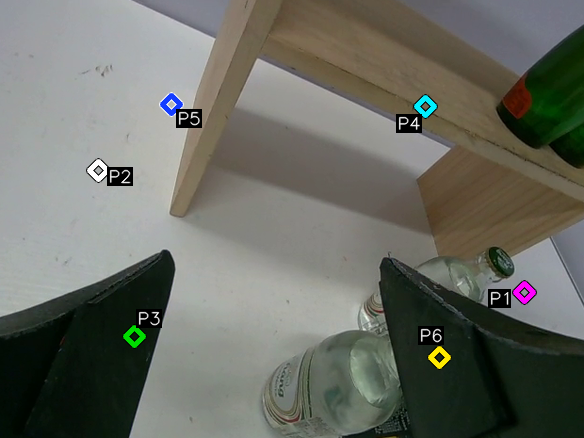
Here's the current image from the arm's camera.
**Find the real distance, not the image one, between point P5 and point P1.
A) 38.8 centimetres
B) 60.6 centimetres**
B

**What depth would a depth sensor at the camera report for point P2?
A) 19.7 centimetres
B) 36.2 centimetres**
B

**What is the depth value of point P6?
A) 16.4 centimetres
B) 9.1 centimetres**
B

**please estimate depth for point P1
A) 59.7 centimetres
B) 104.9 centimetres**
A

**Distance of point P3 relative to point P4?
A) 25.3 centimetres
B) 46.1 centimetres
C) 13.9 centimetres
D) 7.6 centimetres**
A

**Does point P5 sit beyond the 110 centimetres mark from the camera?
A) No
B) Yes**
A

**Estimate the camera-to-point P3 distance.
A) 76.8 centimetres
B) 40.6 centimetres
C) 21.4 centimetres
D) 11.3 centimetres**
D

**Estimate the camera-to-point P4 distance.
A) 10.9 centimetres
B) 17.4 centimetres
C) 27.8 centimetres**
C

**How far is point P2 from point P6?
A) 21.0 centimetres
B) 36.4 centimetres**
B

